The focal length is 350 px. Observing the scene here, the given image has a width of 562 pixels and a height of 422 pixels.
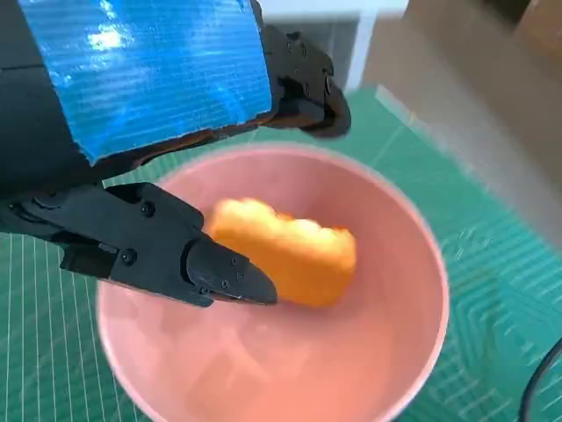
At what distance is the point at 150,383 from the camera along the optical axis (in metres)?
0.166

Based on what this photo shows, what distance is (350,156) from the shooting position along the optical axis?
0.407 m

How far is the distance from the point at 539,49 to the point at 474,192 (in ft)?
6.890

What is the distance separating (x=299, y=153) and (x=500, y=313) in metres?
0.218

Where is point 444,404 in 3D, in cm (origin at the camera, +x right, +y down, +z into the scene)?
(11.7, 13.5, 24.1)

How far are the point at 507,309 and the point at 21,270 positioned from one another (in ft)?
1.370

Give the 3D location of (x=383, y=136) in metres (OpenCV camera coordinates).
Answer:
(0.130, -0.096, 0.432)

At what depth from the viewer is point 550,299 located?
0.297 metres

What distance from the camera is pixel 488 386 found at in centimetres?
25.0

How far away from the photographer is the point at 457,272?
311 millimetres

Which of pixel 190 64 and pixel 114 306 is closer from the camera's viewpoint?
pixel 190 64

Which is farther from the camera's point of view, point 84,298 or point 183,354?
point 84,298

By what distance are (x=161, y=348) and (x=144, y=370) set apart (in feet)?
0.075

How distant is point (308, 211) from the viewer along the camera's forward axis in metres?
0.258

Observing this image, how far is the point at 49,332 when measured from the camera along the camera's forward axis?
10.37 inches

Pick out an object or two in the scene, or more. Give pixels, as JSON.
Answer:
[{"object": "bread", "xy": [285, 250]}]

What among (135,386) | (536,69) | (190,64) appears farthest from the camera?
(536,69)

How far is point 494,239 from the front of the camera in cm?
33.5
